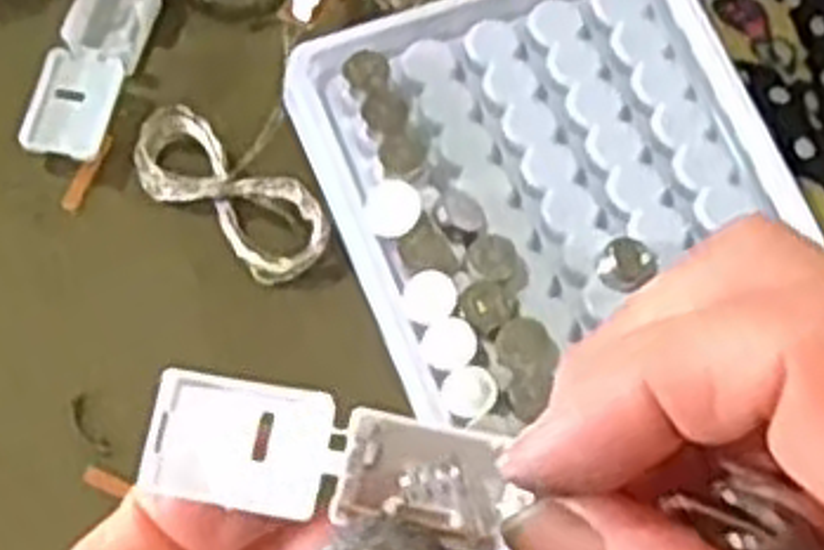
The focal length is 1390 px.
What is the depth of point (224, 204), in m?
0.32
